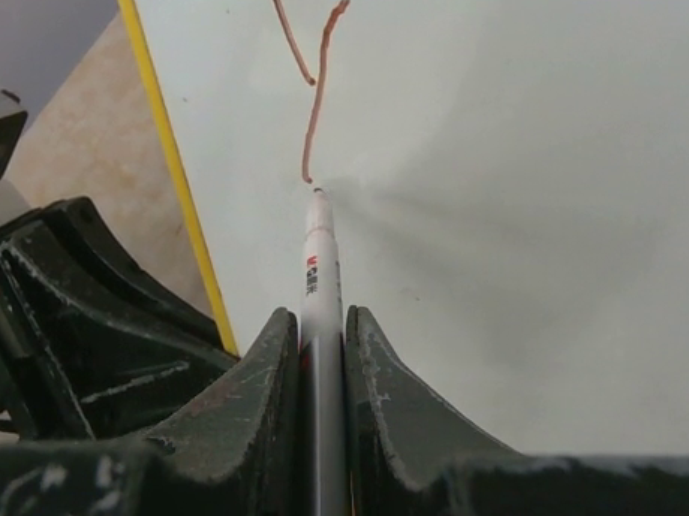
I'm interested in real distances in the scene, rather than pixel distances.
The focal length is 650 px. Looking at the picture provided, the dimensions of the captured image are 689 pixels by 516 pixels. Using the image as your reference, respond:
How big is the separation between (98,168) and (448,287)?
354 mm

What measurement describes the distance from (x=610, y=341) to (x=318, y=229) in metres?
0.099

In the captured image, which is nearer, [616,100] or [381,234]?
[616,100]

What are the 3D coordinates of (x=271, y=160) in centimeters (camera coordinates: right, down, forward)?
(-2.4, -3.3, 21.6)

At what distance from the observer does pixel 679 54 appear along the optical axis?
0.496 feet

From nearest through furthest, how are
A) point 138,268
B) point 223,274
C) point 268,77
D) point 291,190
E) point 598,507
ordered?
point 598,507 → point 268,77 → point 291,190 → point 223,274 → point 138,268

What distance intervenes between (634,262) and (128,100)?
422mm

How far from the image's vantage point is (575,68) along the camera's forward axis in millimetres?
162

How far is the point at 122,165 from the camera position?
0.474 metres

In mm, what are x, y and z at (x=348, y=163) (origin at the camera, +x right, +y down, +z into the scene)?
(1, -30, 205)

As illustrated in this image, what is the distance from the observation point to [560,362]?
0.213 m

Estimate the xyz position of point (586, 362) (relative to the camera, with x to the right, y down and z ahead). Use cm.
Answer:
(7.8, 3.3, 20.9)

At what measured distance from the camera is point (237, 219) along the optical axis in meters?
0.236

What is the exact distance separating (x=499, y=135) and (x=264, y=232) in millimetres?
94

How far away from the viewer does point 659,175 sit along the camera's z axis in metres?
0.168

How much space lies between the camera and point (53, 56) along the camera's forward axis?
1.930ft

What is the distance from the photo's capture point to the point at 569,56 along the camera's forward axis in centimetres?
16.1

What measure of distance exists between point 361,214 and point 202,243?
7.1cm

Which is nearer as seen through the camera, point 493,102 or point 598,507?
point 598,507

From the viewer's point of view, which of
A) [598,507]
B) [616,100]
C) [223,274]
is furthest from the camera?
[223,274]

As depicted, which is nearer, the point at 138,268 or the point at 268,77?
the point at 268,77

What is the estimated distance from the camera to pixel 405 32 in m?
0.175

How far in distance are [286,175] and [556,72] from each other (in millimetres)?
93
